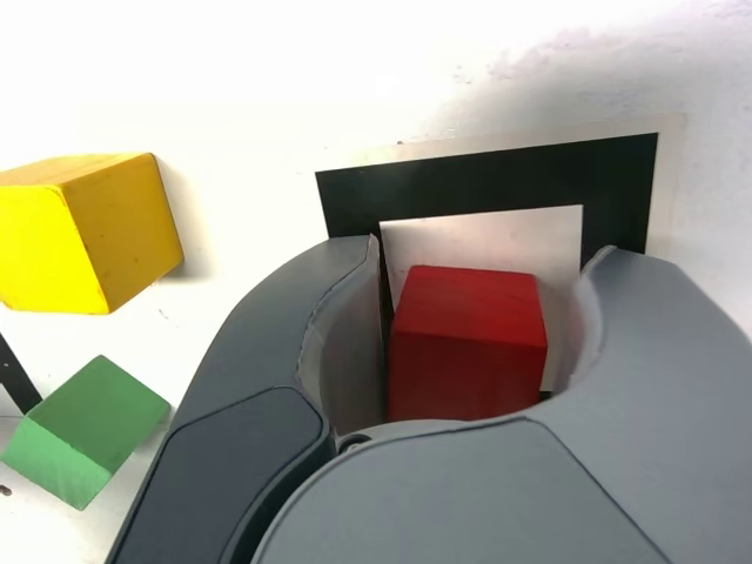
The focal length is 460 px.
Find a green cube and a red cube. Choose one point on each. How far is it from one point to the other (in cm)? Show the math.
Green cube: at (68, 445), depth ~ 17.4 cm
Red cube: at (468, 346), depth ~ 11.6 cm
Offset across the image ~ 14.8 cm
Depth offset = 17.4 - 11.6 = 5.8 cm
Total distance = sqrt(offset across the image**2 + depth offset**2) = sqrt(14.8**2 + 5.8**2) = 15.9 cm
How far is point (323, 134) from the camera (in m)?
0.139
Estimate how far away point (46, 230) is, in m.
0.126
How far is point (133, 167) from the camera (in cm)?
14.4
